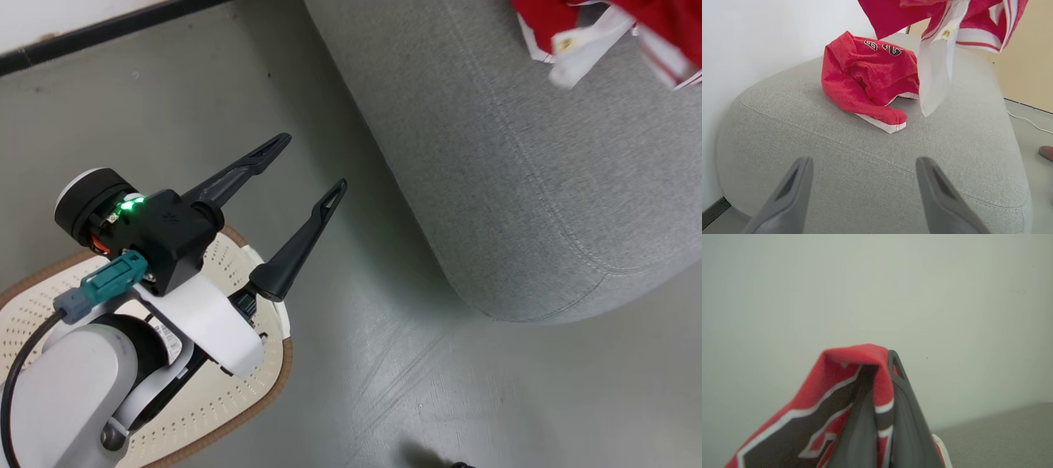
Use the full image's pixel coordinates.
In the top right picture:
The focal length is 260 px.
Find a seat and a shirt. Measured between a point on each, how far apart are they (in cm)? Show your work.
Seat: at (876, 172), depth ≈ 38.3 cm
Shirt: at (865, 70), depth ≈ 40.9 cm
Gap across the image ≈ 15.8 cm
Depth gap = 40.9 - 38.3 = 2.6 cm
Total distance = √(gap across the image² + depth gap²) = √(15.8² + 2.6²) = 16.0 cm
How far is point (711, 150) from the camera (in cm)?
52.1
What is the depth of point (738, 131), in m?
0.433
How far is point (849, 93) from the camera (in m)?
0.419
